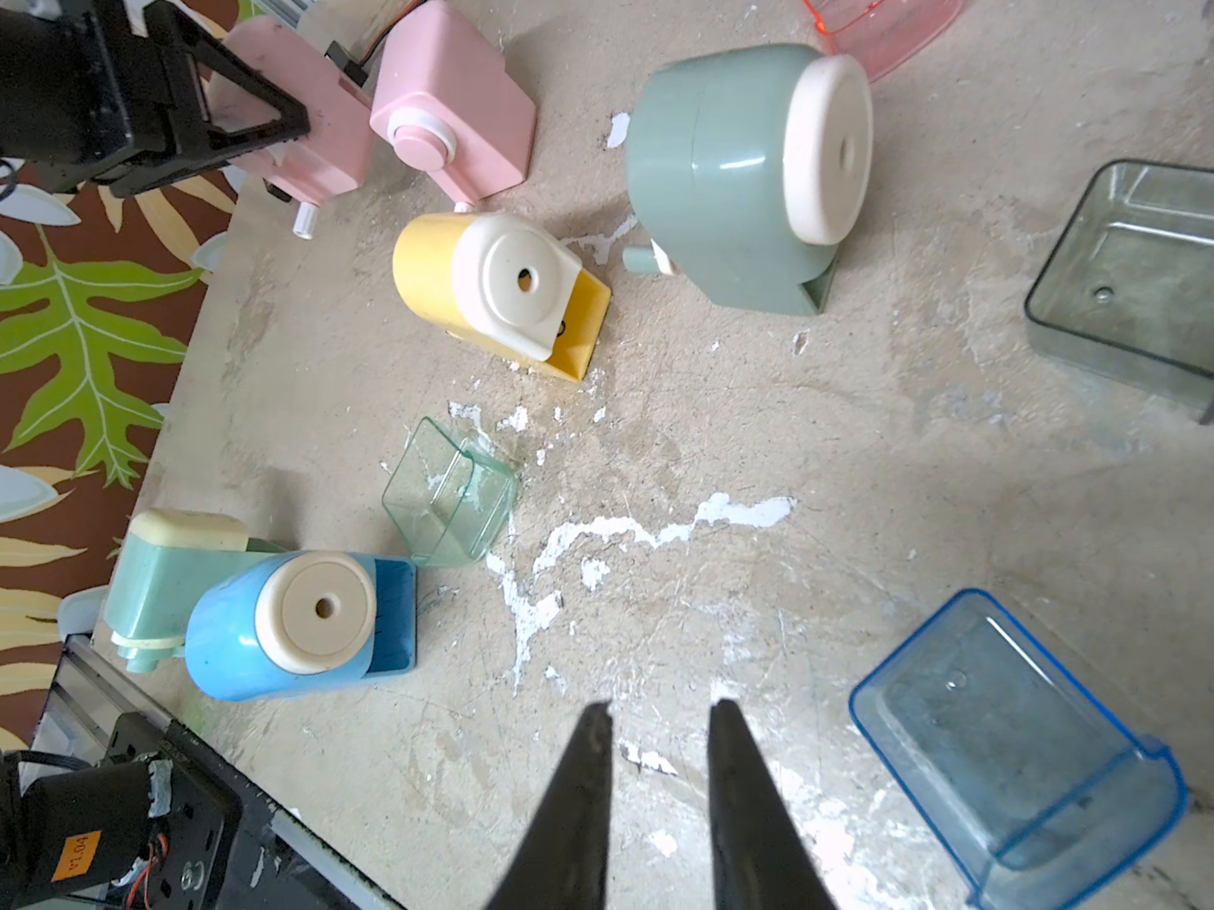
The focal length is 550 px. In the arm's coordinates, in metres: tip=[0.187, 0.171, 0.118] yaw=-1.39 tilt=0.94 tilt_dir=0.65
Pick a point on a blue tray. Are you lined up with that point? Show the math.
Blue tray: at (1011, 746)
Spot straight below the gripper: (832, 684)
Gap right in the picture ≈ 0.049 m
Gap up in the picture ≈ -0.012 m
Picture right, in the arm's axes = (cos(yaw), sin(yaw)) = (cos(-1.39), sin(-1.39)) = (0.180, -0.984)
Picture up, in the arm's axes = (-sin(yaw), cos(yaw)) = (0.984, 0.180)
Move = gap right * picture right + gap up * picture up = 0.049 * (0.180, -0.984) + (-0.012) * (0.984, 0.180) = (-0.003, -0.050) m
Target = tip + move = (0.187, 0.171) + (-0.003, -0.050) = (0.184, 0.121) m
Length of the move = sqrt((-0.003)^2 + (-0.050)^2) = 0.050 m
Lined up (within 0.02 m)? 0.050 >= 0.02, so no
